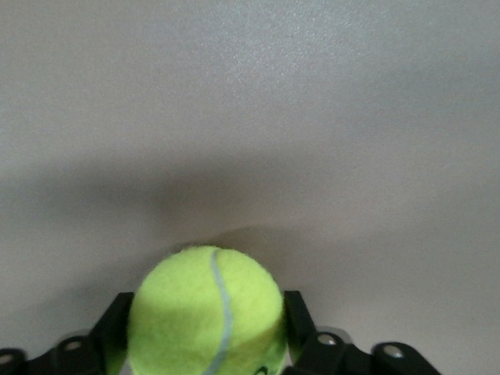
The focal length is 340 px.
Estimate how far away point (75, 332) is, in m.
0.175
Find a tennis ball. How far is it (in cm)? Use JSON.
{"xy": [207, 324], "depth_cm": 11.9}
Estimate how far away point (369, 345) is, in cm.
17.9
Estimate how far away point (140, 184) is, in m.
0.158
